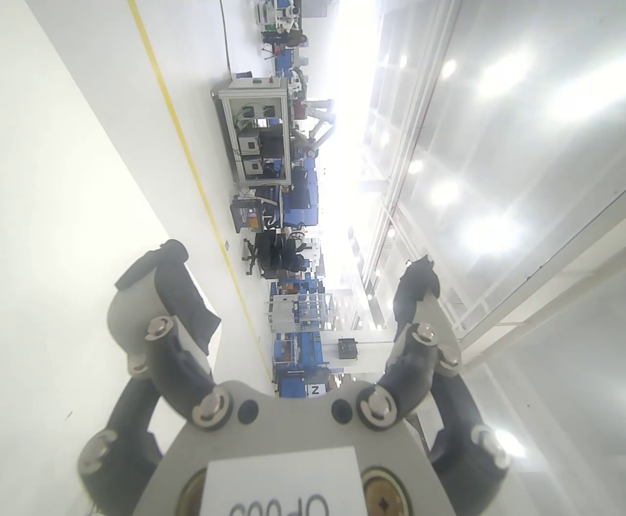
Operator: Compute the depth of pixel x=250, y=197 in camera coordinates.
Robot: 3.34 m
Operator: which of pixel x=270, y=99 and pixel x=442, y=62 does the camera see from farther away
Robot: pixel x=442, y=62
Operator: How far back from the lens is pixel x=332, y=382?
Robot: 6.62 m
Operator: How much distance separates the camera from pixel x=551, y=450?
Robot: 4.18 m
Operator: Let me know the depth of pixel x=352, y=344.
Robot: 6.98 m
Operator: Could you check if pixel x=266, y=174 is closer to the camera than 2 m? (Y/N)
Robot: N
